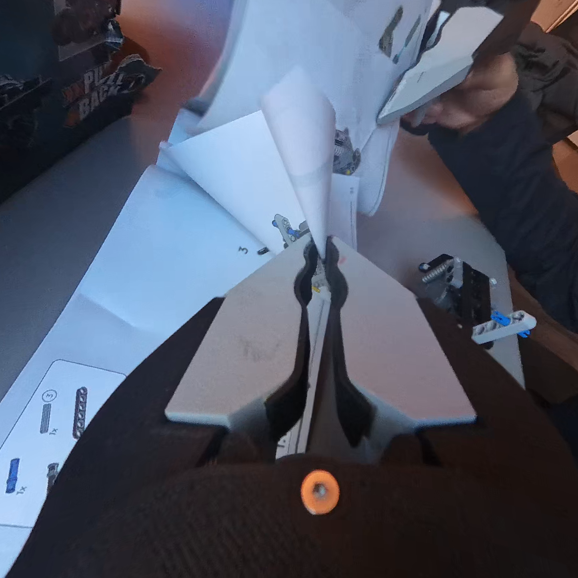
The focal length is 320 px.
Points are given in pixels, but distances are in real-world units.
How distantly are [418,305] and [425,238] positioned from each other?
25.3 centimetres

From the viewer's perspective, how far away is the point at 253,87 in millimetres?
148

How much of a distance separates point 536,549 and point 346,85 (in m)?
0.174

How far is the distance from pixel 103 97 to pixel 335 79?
0.460 feet

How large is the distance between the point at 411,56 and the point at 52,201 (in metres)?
0.209

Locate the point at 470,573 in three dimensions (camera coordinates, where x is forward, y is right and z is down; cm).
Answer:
(4.3, 2.4, 3.7)

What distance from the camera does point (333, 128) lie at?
11.4 centimetres

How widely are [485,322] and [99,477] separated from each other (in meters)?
0.201

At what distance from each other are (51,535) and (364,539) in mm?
47

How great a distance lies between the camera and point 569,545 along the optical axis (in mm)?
46

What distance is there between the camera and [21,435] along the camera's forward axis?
0.452 feet

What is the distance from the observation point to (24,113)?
0.491ft

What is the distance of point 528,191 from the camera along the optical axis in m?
0.304

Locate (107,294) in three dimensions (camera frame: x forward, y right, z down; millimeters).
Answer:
(169, -86, 1)

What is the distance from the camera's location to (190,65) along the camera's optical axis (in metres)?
0.285

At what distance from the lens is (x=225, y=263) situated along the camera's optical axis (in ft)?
0.665

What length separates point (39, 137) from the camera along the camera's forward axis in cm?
16.7

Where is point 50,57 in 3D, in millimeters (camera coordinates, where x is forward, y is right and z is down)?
(144, -101, -102)
